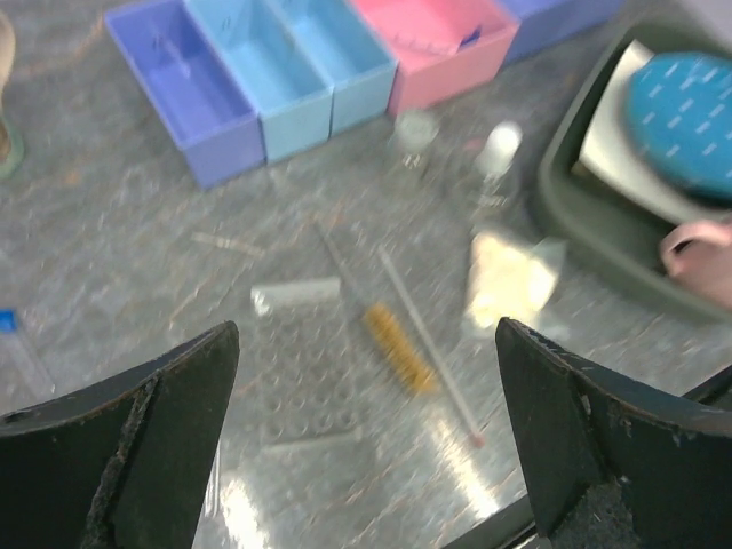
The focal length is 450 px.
Question: The pink bin near (x=461, y=62) is the target. Which way does the tray near (x=578, y=200) have to move in the image to reach it, right or left?
Answer: Left.

Question: Is it at most 10 centimetres in a straight line from the gripper's fingertips to the brush near (x=380, y=320)?
Answer: No.

Question: For the pink bin near (x=461, y=62) to reach the brush near (x=380, y=320), which vertical direction in the image does it need to move?
Answer: Down.

